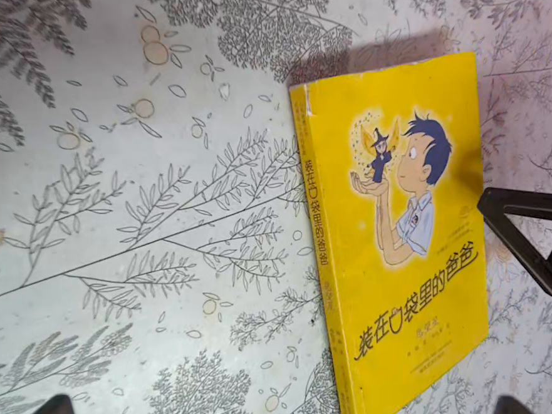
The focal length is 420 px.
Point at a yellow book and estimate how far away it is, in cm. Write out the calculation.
Pixel: (388, 126)
Endpoints: (381, 70), (431, 384)
Span in pixels = √((431 − 381)² + (384 − 70)²) = 318 px
Real span ≈ 21.1 cm
Depth = focal length × real span ÷ span in pixels = 420 × 21.1 ÷ 318 = 27.9 cm
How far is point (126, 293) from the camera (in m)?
0.188
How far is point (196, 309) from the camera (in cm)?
20.9
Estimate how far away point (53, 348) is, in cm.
17.2
